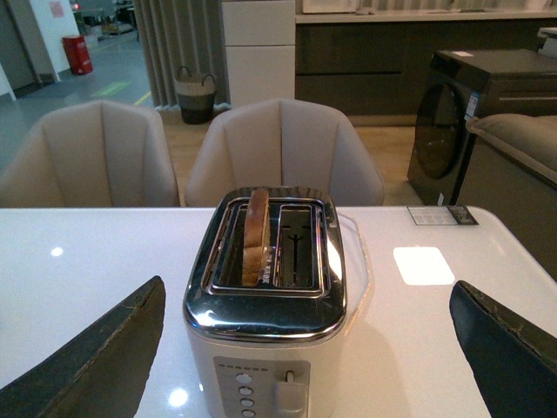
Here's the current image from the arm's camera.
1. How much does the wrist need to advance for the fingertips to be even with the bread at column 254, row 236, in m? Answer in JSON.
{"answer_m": 0.211}
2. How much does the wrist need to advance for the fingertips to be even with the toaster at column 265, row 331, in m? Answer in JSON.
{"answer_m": 0.120}
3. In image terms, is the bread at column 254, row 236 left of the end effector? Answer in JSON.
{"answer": true}
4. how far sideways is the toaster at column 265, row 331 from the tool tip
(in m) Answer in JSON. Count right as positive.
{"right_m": -0.019}
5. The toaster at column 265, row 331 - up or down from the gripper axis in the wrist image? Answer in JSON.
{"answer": "down"}
